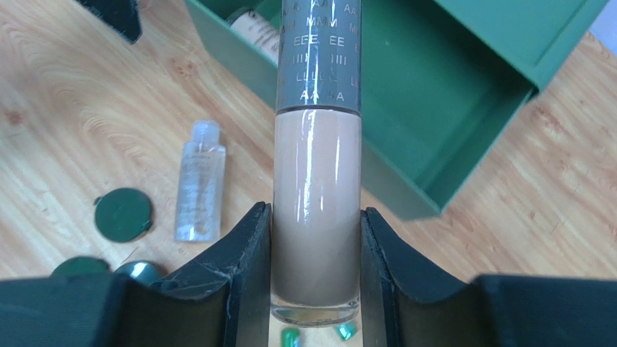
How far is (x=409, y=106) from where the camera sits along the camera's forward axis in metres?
0.279

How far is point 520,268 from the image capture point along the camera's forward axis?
0.414m

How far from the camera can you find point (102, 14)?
10.06 inches

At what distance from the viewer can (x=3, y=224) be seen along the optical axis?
0.367 m

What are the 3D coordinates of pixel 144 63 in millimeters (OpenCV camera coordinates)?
(-176, -119, 418)

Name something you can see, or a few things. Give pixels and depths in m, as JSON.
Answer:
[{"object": "beige bottle", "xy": [316, 181], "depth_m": 0.127}]

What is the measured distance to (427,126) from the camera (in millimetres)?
277

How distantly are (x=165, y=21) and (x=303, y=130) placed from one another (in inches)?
14.78

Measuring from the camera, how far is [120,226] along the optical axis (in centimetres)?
37.1

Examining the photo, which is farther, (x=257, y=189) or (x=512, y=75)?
(x=257, y=189)

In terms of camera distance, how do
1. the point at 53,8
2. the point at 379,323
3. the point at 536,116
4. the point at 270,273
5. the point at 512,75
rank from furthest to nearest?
the point at 536,116 → the point at 53,8 → the point at 512,75 → the point at 270,273 → the point at 379,323

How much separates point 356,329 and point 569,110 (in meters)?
0.374

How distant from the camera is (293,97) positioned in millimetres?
132

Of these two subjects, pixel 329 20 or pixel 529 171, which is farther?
pixel 529 171

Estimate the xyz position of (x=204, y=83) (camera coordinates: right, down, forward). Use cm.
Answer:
(-11.2, -9.7, 42.1)

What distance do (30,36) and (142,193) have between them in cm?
21.1

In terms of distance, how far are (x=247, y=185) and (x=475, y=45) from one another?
246 mm

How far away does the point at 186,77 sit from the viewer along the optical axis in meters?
0.420
